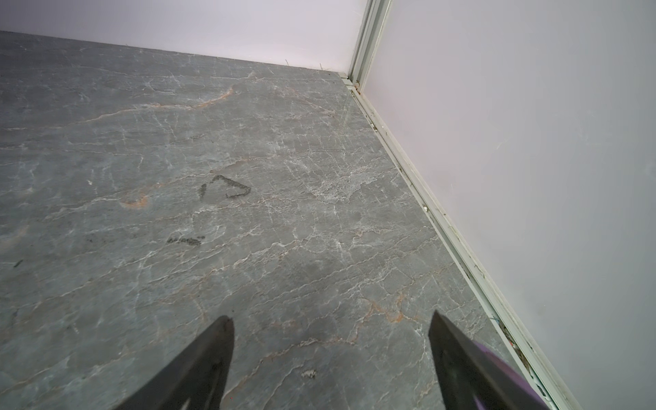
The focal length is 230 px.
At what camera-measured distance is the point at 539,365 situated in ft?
0.800

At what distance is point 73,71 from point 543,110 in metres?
0.570

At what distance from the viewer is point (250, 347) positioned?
0.167m

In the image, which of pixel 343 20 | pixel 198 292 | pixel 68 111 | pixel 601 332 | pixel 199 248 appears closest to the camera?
pixel 198 292

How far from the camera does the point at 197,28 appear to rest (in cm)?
40.3

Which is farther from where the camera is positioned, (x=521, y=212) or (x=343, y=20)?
(x=343, y=20)

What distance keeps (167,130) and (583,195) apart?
45.5cm

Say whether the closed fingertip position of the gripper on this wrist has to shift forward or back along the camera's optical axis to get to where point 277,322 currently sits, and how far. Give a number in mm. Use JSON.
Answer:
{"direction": "forward", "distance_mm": 87}

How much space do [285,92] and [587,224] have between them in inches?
16.52

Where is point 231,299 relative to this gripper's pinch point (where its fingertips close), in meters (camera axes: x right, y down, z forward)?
(-0.079, 0.026, 0.089)

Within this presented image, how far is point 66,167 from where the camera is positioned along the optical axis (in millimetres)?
216

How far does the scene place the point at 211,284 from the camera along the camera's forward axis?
0.186 meters

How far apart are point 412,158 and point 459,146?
9.6 cm

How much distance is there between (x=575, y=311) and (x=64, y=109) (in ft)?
1.934

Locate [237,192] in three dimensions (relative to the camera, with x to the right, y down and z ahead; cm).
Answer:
(-10.1, -0.4, 24.6)

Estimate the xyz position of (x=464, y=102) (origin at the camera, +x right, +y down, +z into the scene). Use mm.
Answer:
(189, -126, 329)

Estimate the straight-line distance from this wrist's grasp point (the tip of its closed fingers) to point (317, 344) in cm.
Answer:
10.3

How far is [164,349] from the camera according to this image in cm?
15.5

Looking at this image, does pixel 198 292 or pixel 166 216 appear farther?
pixel 166 216

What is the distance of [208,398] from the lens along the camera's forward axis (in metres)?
0.080

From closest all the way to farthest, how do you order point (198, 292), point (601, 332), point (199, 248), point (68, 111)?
point (198, 292)
point (199, 248)
point (601, 332)
point (68, 111)

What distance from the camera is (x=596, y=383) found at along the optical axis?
23.0cm

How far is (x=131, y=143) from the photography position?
0.823 feet

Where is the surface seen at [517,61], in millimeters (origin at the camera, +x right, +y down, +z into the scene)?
(215, -147, 266)

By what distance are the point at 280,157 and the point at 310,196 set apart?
0.227 ft

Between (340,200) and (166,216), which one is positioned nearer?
(166,216)

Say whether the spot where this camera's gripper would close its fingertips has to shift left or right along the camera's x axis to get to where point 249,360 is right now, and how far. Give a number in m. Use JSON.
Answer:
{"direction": "left", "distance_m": 0.057}
